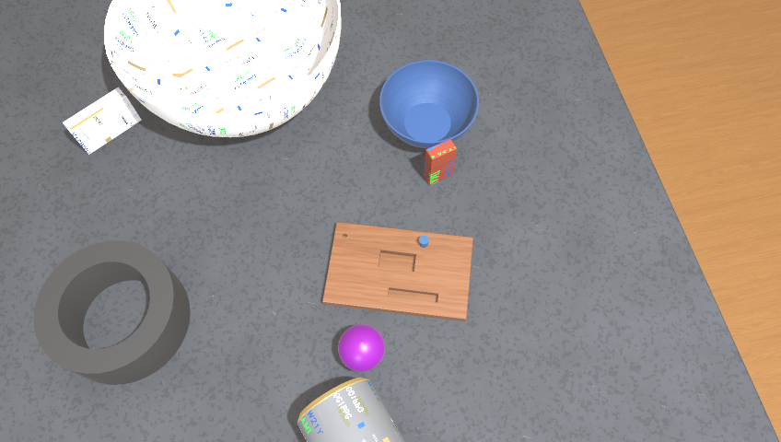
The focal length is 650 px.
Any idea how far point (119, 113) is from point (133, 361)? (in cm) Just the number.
26
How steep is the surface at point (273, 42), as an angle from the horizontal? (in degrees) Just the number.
0
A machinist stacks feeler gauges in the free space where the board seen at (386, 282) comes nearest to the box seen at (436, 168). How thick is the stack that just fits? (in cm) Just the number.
5
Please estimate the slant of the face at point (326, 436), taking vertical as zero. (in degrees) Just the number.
59
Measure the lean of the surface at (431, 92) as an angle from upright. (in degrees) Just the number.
43
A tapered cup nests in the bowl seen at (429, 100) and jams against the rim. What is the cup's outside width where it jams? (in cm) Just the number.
9
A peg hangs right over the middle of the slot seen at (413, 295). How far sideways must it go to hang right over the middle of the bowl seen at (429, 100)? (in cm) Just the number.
19
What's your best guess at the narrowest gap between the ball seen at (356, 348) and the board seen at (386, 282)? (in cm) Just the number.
2
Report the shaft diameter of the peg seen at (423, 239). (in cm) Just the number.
1
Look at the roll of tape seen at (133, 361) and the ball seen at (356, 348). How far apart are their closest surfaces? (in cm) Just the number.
14
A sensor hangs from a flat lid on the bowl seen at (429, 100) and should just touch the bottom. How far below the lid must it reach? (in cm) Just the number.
4
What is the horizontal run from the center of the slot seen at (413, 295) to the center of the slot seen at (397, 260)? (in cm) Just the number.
4
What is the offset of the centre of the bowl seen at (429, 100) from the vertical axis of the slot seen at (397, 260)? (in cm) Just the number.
16
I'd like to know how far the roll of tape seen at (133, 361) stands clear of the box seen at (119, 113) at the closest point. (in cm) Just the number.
13
